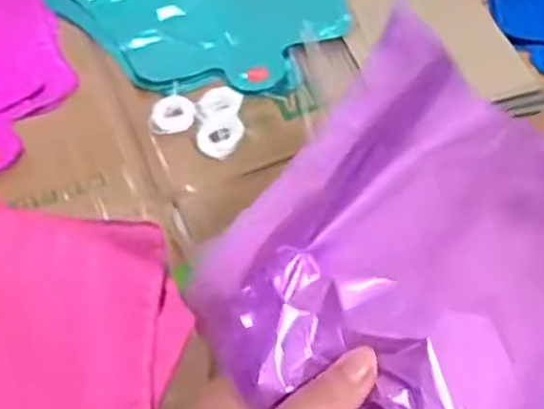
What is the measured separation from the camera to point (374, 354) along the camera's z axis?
28.5cm

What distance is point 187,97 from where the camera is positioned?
50.9cm

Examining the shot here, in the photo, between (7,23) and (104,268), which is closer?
(104,268)

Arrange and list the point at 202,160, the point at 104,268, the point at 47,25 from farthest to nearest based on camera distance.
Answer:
the point at 47,25
the point at 202,160
the point at 104,268

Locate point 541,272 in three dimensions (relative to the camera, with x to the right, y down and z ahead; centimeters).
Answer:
(12.6, 3.3, 31.0)

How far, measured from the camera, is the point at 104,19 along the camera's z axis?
57.9cm

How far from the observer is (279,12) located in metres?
0.557

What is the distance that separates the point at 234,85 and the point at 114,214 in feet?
0.417

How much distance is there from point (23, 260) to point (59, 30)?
0.703 feet

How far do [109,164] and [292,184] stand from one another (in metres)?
0.247

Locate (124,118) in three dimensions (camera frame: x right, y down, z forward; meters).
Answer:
(-0.098, -0.060, 0.518)

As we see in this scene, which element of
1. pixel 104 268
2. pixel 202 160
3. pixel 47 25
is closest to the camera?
pixel 104 268

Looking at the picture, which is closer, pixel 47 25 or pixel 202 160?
pixel 202 160

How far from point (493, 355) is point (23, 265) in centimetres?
28.4

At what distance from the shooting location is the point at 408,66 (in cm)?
30.6

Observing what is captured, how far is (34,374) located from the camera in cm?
40.9

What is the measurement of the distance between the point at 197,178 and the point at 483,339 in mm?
239

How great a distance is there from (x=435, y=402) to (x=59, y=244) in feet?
0.858

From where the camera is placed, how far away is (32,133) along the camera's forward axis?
515 millimetres

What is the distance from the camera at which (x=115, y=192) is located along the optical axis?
1.573ft

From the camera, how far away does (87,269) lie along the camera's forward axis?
43.9 centimetres

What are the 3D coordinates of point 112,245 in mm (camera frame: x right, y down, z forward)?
(-90, 24, 443)
